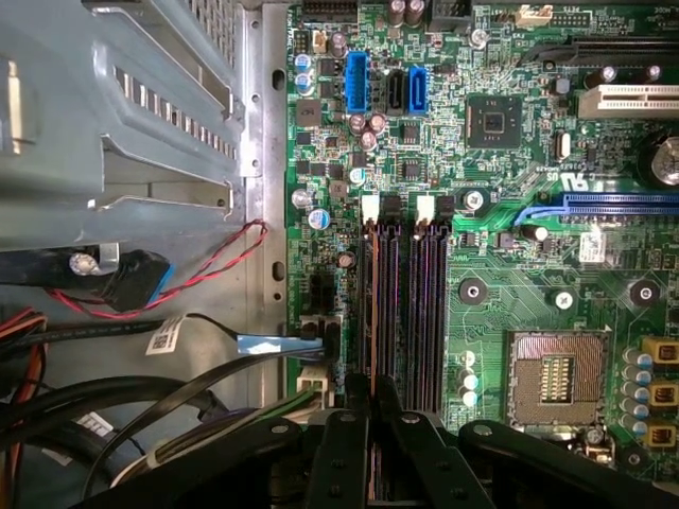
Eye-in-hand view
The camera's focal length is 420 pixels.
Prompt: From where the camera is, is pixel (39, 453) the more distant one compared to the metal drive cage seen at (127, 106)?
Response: Yep.

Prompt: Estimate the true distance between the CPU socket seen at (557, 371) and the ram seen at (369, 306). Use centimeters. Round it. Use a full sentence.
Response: The segment joining the CPU socket seen at (557, 371) and the ram seen at (369, 306) has a length of 9 centimeters.

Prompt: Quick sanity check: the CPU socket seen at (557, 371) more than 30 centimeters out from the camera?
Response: Nope.

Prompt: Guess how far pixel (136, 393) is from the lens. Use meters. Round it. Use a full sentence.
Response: The distance between the lens and pixel (136, 393) is 0.16 meters.

